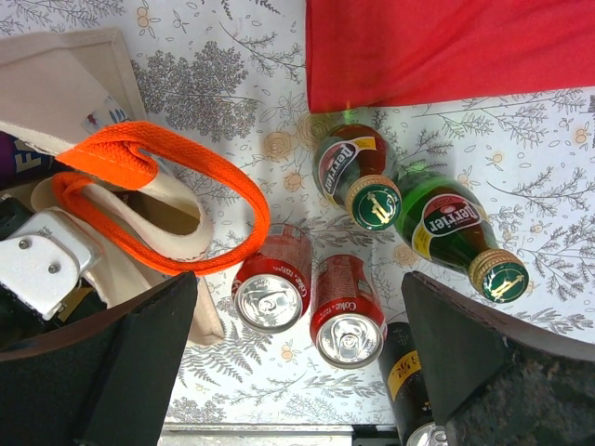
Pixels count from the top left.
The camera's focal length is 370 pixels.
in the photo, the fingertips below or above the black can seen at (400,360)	above
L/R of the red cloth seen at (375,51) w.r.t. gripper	right
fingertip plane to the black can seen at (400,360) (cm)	5
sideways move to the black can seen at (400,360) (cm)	right by 10
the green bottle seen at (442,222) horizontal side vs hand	right
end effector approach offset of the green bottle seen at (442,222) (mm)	81
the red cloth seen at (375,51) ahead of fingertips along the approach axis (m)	0.24
